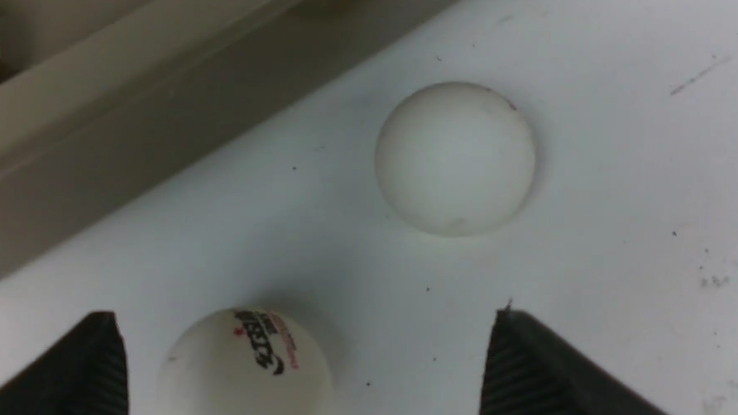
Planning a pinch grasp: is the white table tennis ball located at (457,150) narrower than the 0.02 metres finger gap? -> no
